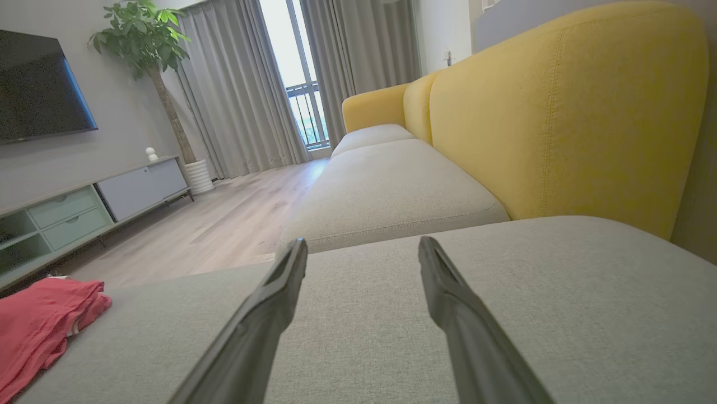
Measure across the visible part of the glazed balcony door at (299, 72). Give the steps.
True span ~ 46.0 cm
Edges: (280, 77), (314, 69)
Span in pixels = sqrt((314 - 280)**2 + (77 - 69)**2) = 35 px
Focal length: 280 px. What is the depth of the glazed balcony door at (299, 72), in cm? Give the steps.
Distance = focal length * true span / span in pixels = 280 * 46.0 / 35 = 368.0 cm
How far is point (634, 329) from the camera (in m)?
0.22
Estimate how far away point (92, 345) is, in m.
0.35
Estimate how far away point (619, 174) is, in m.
0.49
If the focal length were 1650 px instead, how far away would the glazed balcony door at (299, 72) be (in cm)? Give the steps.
Distance = focal length * true span / span in pixels = 1650 * 46.0 / 35 = 2168.6 cm
